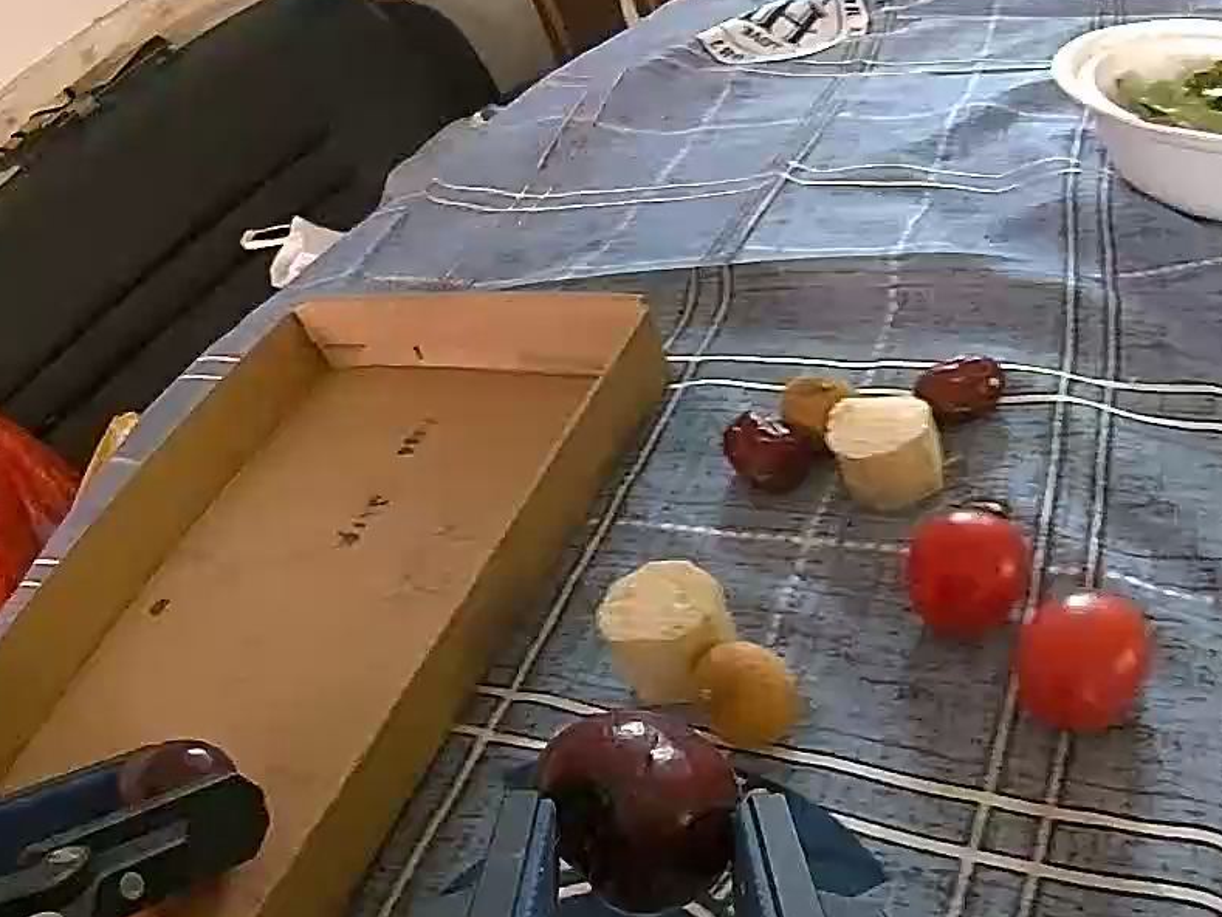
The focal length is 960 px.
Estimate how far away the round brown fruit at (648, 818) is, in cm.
13.2
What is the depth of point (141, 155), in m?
1.07
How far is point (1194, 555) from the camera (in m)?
0.23
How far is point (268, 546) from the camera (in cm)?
36.7
